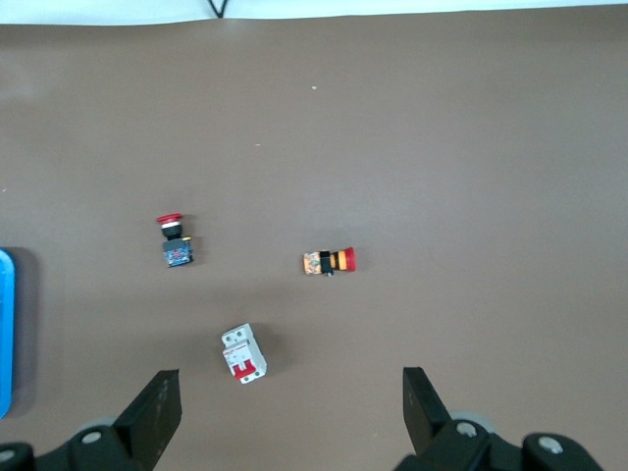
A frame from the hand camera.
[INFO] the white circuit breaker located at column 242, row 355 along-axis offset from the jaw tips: 35.4 centimetres
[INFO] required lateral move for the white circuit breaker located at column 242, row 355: Left
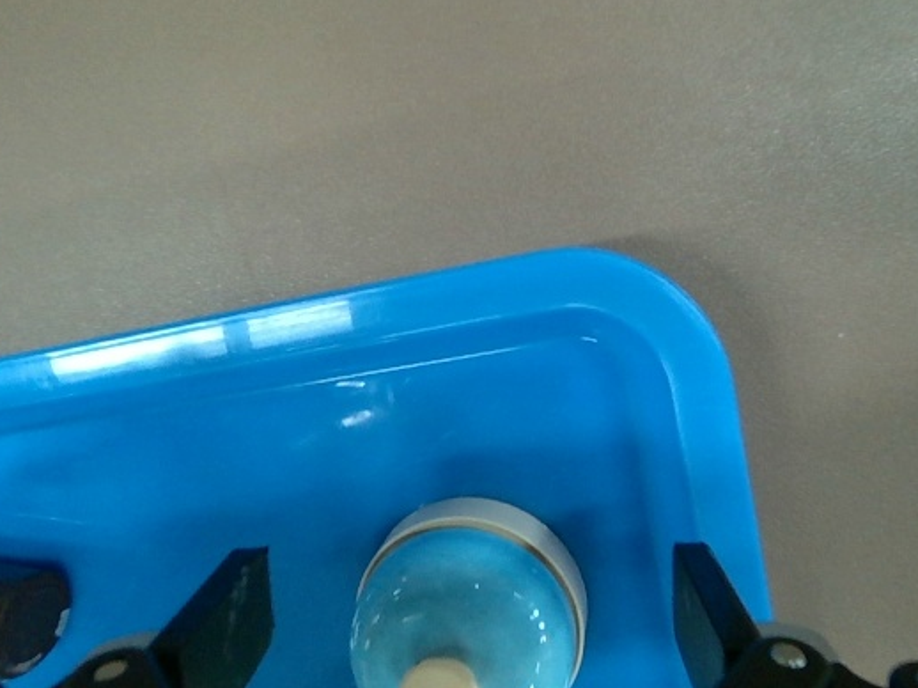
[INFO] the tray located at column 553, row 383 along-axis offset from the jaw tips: 2.8 centimetres
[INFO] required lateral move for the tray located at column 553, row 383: Right
